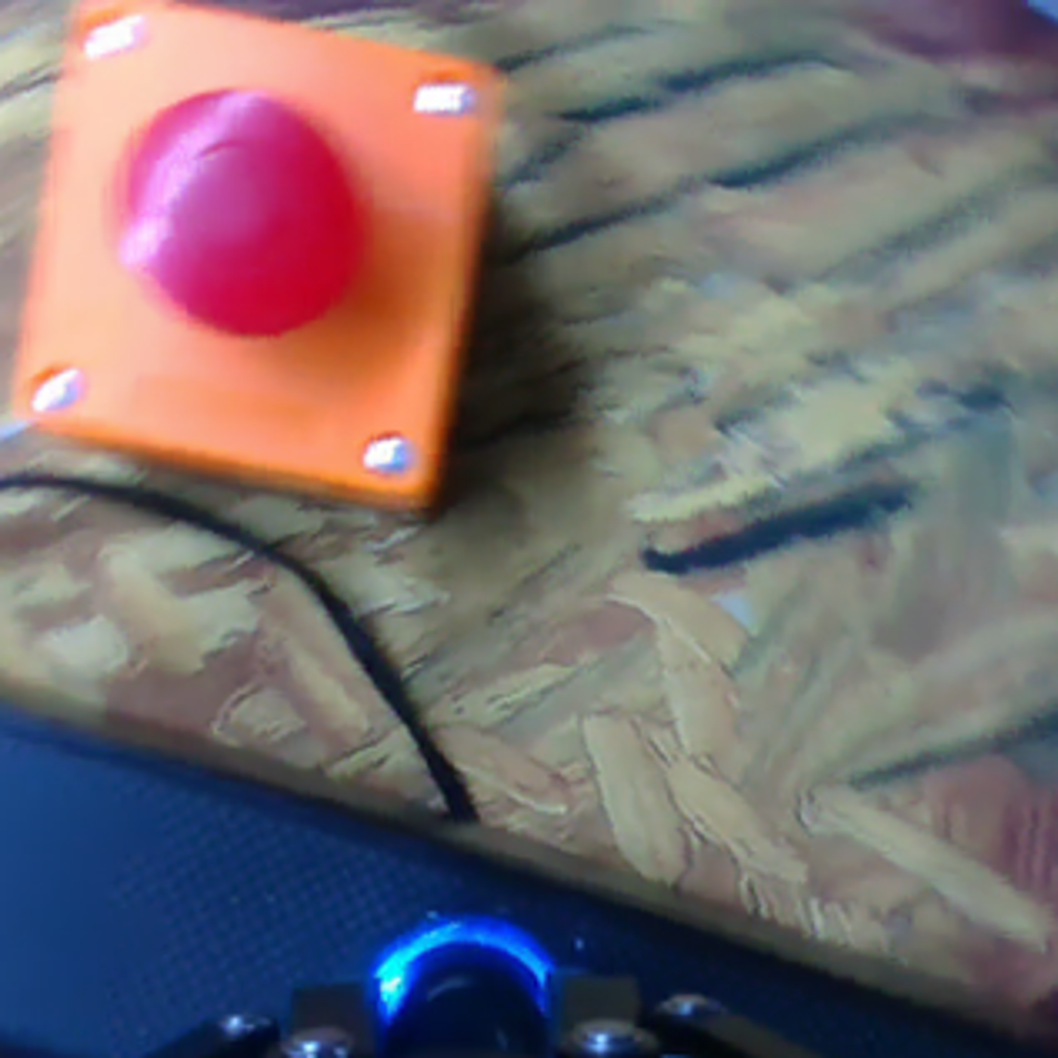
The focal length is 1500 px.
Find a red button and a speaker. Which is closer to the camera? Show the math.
Red button: at (238, 215), depth ≈ 23.8 cm
Speaker: at (25, 879), depth ≈ 26.7 cm
Compare the depths: 23.8 < 26.7
Closer to the camera: red button
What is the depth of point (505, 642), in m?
0.32
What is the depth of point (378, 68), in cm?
26.5
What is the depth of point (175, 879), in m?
0.27
